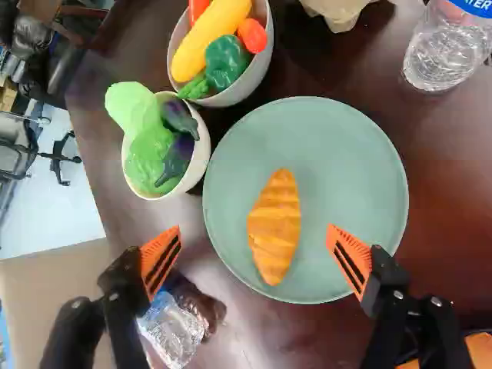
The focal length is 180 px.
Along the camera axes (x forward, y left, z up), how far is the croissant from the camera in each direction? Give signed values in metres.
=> (0.208, -0.023, -0.031)
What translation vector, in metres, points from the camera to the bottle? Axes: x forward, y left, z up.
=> (0.135, -0.154, 0.115)
